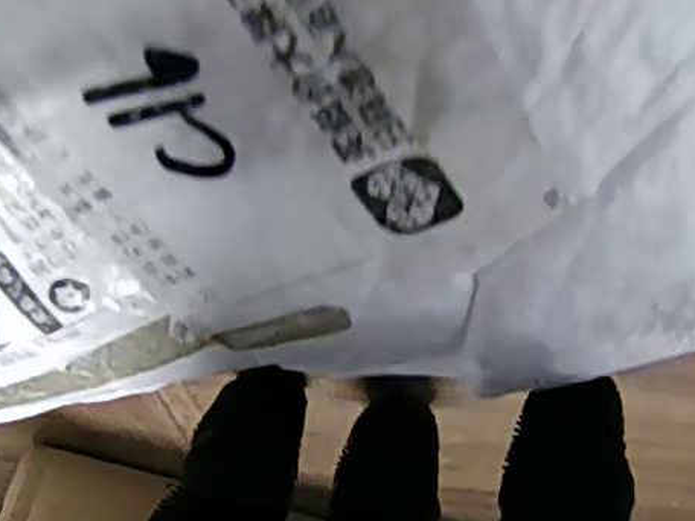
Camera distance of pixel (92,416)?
18.9 centimetres.
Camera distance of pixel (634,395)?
16.1 centimetres.
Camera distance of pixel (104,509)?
18.9 centimetres.
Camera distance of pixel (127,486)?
19.4 centimetres.
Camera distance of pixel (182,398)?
17.9 centimetres.
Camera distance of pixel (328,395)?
16.9 centimetres.
